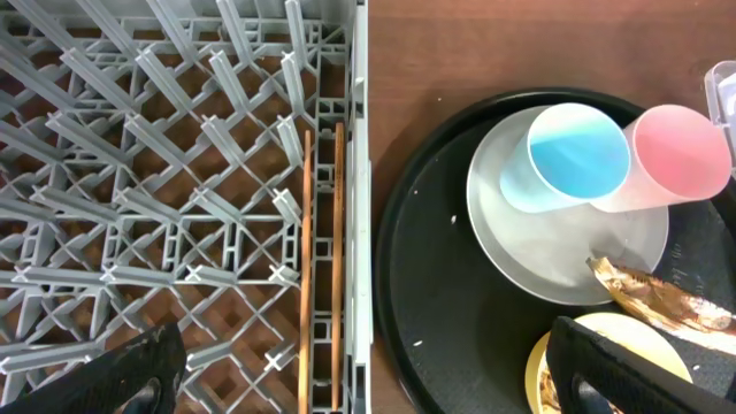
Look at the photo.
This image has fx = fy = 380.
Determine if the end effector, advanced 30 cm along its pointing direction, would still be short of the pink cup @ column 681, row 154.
no
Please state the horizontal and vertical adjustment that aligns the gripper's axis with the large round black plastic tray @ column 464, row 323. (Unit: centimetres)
right by 8.3 cm and down by 16.1 cm
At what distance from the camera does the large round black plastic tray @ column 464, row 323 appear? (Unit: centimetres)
roughly 32.4 cm
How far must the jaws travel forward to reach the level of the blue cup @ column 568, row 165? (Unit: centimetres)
roughly 21.9 cm
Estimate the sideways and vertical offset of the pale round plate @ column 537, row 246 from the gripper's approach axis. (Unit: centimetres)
right by 15.5 cm and down by 11.1 cm
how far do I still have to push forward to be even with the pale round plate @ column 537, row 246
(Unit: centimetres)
roughly 22.2 cm
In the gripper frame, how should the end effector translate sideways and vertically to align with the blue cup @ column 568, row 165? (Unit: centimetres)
right by 16.4 cm and down by 3.1 cm
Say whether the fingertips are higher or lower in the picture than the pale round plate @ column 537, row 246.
lower
